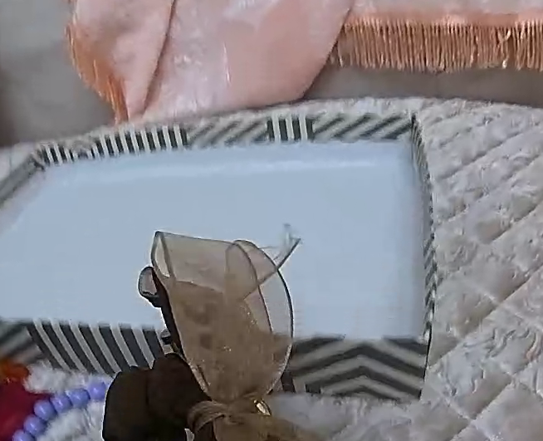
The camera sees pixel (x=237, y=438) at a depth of 9.1 centimetres.
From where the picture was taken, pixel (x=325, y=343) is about 18.1 centimetres away.
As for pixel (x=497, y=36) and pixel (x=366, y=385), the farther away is pixel (x=497, y=36).
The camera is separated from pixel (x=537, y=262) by 25.4 centimetres.
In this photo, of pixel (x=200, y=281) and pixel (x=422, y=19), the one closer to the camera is pixel (x=200, y=281).
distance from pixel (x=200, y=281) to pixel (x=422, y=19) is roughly 40.6 centimetres
